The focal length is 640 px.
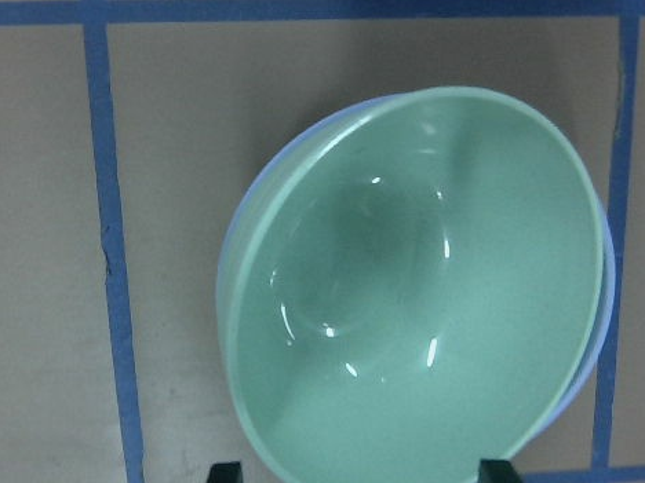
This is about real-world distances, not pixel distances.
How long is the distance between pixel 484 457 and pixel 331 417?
6.6 centimetres

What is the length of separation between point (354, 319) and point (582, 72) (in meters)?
0.167

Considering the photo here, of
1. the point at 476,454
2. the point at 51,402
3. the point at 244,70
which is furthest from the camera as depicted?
the point at 51,402

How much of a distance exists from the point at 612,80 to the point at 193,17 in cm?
20.9

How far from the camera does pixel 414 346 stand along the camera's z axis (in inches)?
12.00

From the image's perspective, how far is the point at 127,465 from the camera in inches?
13.55

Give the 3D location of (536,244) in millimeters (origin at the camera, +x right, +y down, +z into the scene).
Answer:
(89, 1, 269)

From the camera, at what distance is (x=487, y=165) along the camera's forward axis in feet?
0.895

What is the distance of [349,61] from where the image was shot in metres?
0.316

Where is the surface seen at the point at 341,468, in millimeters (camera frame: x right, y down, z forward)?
(7, 90, 251)

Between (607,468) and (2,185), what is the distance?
0.361m

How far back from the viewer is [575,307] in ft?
0.841

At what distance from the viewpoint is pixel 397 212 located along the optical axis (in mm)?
313

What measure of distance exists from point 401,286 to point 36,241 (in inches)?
7.32

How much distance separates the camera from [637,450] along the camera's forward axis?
14.23 inches

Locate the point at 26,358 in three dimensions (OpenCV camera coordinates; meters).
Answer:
(-0.155, 0.062, 0.331)

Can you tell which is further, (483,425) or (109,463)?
(109,463)

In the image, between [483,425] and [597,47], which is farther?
[597,47]

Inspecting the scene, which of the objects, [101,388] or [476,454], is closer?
[476,454]

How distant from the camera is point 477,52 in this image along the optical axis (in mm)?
319

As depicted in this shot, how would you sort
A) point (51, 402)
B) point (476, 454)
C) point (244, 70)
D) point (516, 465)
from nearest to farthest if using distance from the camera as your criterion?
point (476, 454), point (244, 70), point (51, 402), point (516, 465)

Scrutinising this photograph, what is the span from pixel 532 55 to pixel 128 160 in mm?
206

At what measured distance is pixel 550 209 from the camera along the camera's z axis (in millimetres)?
258
